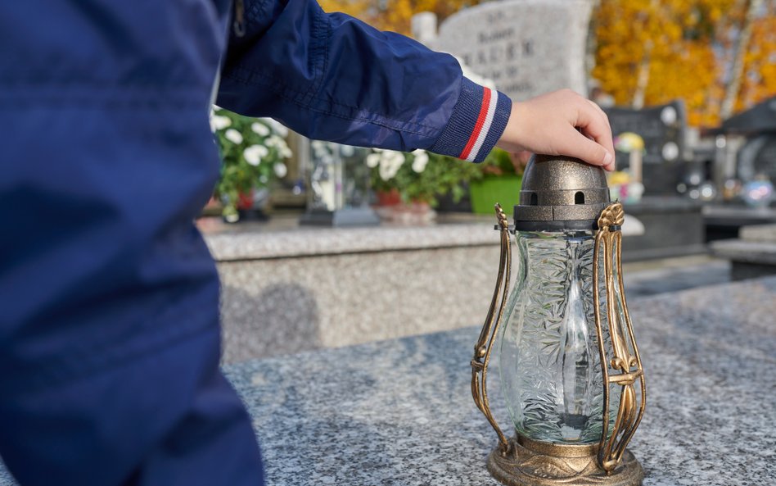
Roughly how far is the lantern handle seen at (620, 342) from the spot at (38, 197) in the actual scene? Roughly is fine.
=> Measured point to point, the lantern handle seen at (620, 342) and the spot at (38, 197) are 55 cm apart.
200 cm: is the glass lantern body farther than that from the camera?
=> nope
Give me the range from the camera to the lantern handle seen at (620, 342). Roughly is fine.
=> Seen from the camera, the lantern handle seen at (620, 342) lies at a depth of 94 cm.
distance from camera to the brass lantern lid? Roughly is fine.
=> The depth of the brass lantern lid is 95 cm.
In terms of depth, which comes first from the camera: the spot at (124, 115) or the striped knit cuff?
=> Comparing how far the spot at (124, 115) and the striped knit cuff are from the camera, the nearer is the spot at (124, 115).
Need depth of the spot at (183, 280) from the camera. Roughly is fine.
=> The camera sees the spot at (183, 280) at a depth of 63 cm.
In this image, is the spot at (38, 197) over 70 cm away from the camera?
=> nope
